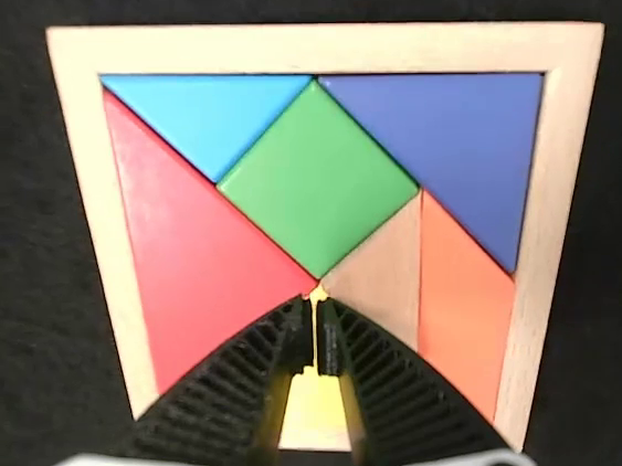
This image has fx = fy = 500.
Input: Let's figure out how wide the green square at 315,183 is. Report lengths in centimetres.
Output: I'd estimate 3.5 cm.
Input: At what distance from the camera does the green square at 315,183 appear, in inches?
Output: Maybe 4.9 in.
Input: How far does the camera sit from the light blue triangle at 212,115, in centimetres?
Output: 11.9 cm from the camera.
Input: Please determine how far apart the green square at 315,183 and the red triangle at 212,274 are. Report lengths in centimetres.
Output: Close to 3.9 cm.
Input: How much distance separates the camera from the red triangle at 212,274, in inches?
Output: 5.4 in, roughly.
